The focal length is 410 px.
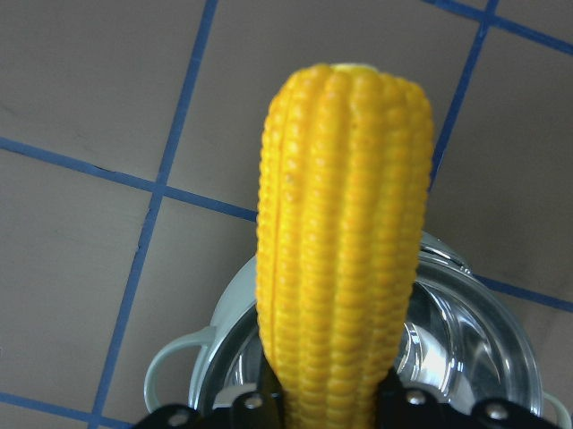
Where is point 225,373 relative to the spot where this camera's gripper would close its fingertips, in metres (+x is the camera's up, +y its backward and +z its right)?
(-0.046, -0.111, -0.055)

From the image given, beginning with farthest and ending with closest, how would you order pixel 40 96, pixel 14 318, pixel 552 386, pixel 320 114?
1. pixel 552 386
2. pixel 14 318
3. pixel 40 96
4. pixel 320 114

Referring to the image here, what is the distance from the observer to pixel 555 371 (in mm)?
432

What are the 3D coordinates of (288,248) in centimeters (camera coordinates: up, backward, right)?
(-1.0, -11.5, 0.0)

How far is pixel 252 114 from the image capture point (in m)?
0.379

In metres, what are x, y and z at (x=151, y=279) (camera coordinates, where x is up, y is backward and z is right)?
(-0.062, -0.392, -0.131)

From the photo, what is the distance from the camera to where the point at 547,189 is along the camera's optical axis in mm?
406

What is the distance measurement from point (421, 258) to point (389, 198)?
17.5cm

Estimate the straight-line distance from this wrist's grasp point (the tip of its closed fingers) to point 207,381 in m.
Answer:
0.134

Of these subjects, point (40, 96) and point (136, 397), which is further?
point (136, 397)

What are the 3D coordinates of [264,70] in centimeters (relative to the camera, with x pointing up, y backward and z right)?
(13.0, -37.4, -2.3)

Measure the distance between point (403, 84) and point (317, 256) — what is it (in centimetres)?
5.1

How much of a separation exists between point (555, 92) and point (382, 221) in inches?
15.12

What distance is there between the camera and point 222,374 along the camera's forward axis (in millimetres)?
270

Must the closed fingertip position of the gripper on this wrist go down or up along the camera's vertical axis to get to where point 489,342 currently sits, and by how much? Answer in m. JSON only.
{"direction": "down", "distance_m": 0.037}

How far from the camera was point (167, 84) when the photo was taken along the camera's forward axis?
0.370 m

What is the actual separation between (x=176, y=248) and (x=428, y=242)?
22.6 cm

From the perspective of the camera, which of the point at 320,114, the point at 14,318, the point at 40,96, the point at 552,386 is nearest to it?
the point at 320,114

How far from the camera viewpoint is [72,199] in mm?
378

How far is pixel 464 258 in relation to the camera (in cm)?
41.0

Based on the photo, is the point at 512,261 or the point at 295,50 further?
the point at 512,261

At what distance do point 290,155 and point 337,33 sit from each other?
307 mm

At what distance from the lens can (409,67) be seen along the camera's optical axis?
381 millimetres

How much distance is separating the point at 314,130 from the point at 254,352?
0.716ft

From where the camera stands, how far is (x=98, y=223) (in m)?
0.382

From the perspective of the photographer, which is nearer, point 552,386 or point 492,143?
point 492,143

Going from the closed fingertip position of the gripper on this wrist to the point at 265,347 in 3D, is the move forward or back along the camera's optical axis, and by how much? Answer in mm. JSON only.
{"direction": "back", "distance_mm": 26}
